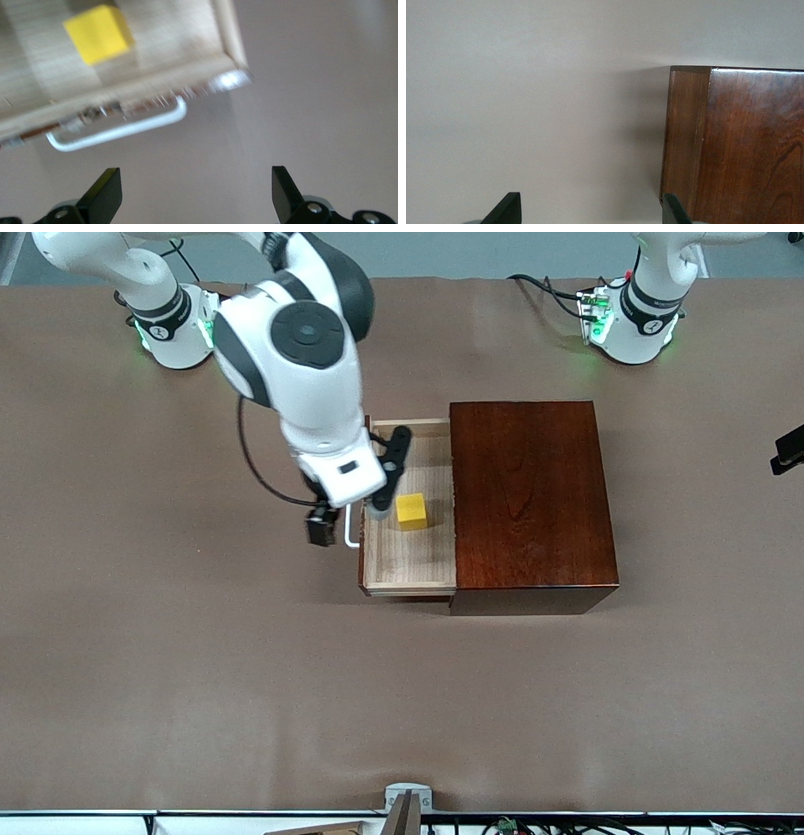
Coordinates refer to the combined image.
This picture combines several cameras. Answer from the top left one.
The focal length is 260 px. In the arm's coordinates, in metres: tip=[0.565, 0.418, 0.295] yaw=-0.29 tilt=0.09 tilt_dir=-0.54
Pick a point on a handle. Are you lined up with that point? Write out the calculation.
Handle: at (120, 130)
Where the gripper would land: (191, 89)
Gap right in the picture ≈ -0.087 m
Gap up in the picture ≈ -0.022 m
Picture right, in the arm's axes = (cos(yaw), sin(yaw)) = (cos(-0.29), sin(-0.29)) = (0.958, -0.286)
Picture up, in the arm's axes = (-sin(yaw), cos(yaw)) = (0.286, 0.958)
Move = gap right * picture right + gap up * picture up = -0.087 * (0.958, -0.286) + (-0.022) * (0.286, 0.958) = (-0.090, 0.004) m
Target = tip + move = (0.565, 0.418) + (-0.090, 0.004) = (0.475, 0.422) m
Distance to move = sqrt((-0.090)^2 + 0.004^2) = 0.090 m
Lined up (within 0.02 m)? 0.090 >= 0.02, so no
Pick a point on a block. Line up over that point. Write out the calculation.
Block: at (98, 34)
Where the gripper would land: (191, 89)
Gap right in the picture ≈ -0.097 m
Gap up in the picture ≈ 0.091 m
Picture right, in the arm's axes = (cos(yaw), sin(yaw)) = (cos(-0.29), sin(-0.29)) = (0.958, -0.286)
Picture up, in the arm's axes = (-sin(yaw), cos(yaw)) = (0.286, 0.958)
Move = gap right * picture right + gap up * picture up = -0.097 * (0.958, -0.286) + 0.091 * (0.286, 0.958) = (-0.067, 0.115) m
Target = tip + move = (0.565, 0.418) + (-0.067, 0.115) = (0.498, 0.533) m
Distance to move = sqrt((-0.067)^2 + 0.115^2) = 0.133 m
Already lined up (within 0.02 m)? 0.133 >= 0.02, so no
